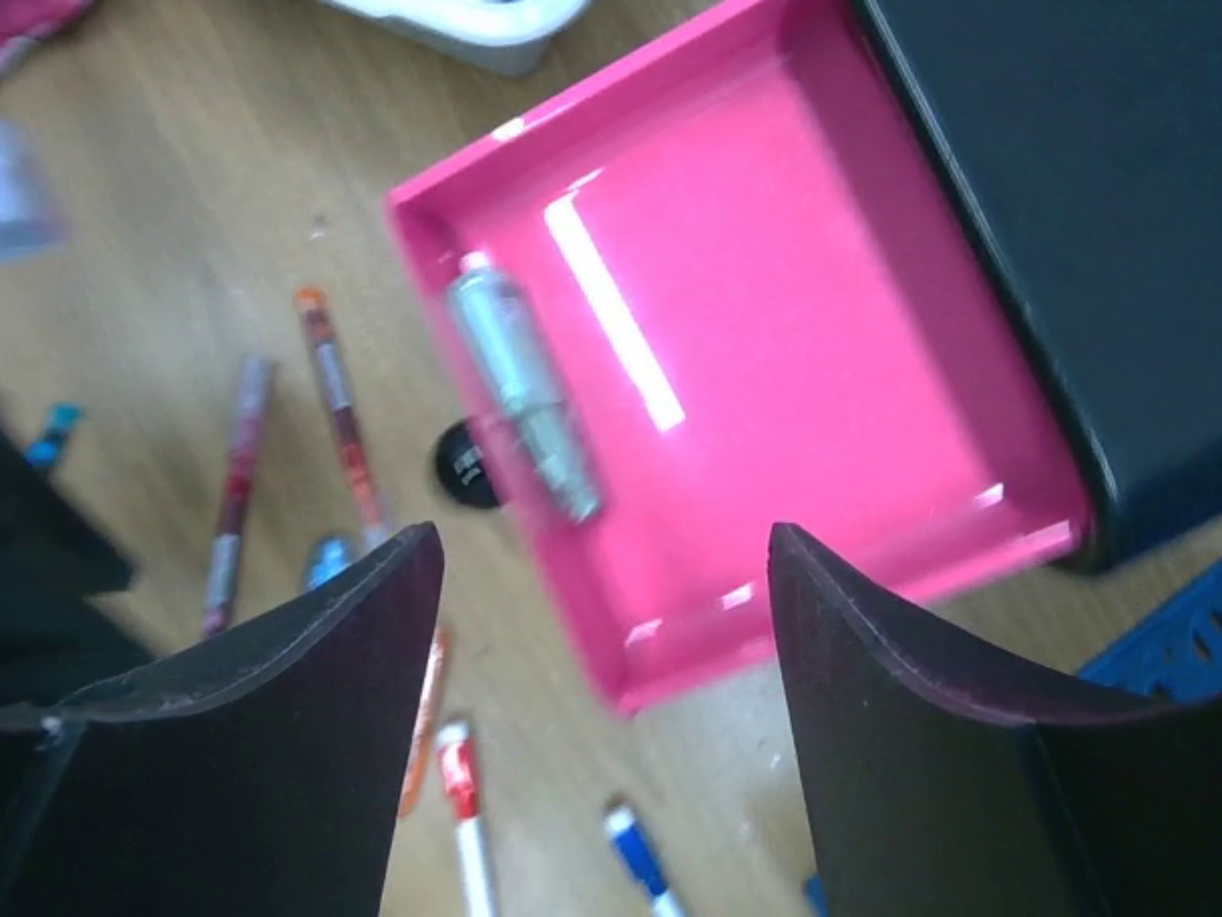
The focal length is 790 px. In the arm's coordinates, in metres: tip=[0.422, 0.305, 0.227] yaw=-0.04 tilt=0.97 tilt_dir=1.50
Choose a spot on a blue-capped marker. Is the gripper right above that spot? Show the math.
Blue-capped marker: at (626, 835)
Going straight down, the gripper lands at: (601, 533)
Offset right in the picture ≈ 0.010 m
Offset up in the picture ≈ -0.134 m
Picture right, in the arm's axes = (cos(yaw), sin(yaw)) = (cos(-0.04), sin(-0.04)) = (0.999, -0.040)
Picture up, in the arm's axes = (-sin(yaw), cos(yaw)) = (0.040, 0.999)
Move = offset right · picture right + offset up · picture up = 0.010 · (0.999, -0.040) + (-0.134) · (0.040, 0.999) = (0.005, -0.134) m
New position = tip + move = (0.422, 0.305) + (0.005, -0.134) = (0.427, 0.171) m
Length of the move = √(0.005² + (-0.134)²) = 0.134 m
Lined up (within 0.02 m)? 0.134 ≥ 0.02, so no
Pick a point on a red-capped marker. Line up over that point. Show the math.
Red-capped marker: at (457, 755)
Going straight down, the gripper lands at: (601, 533)
Offset right in the picture ≈ -0.063 m
Offset up in the picture ≈ -0.098 m
Picture right, in the arm's axes = (cos(yaw), sin(yaw)) = (cos(-0.04), sin(-0.04)) = (0.999, -0.040)
Picture up, in the arm's axes = (-sin(yaw), cos(yaw)) = (0.040, 0.999)
Move = offset right · picture right + offset up · picture up = -0.063 · (0.999, -0.040) + (-0.098) · (0.040, 0.999) = (-0.067, -0.095) m
New position = tip + move = (0.422, 0.305) + (-0.067, -0.095) = (0.355, 0.210) m
Length of the move = √((-0.067)² + (-0.095)²) = 0.116 m
Lined up before moving (within 0.02 m)? 0.116 ≥ 0.02, so no
